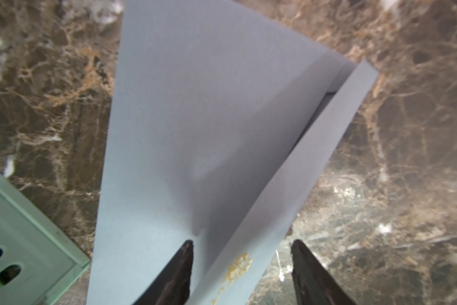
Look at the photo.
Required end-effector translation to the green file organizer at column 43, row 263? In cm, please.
left: 11.7, down: 1.0, back: 0.1

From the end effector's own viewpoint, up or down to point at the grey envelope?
up

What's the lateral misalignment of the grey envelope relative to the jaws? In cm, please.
left: 0.8

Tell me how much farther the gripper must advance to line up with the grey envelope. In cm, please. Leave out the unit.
2.0

